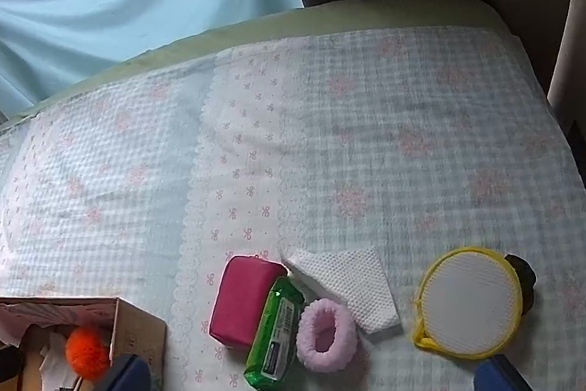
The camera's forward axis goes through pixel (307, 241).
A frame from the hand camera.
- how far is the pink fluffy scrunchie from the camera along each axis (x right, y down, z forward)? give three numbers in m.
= (0.014, 0.089, 0.374)
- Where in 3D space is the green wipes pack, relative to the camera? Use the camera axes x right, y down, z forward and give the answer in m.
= (-0.036, 0.099, 0.358)
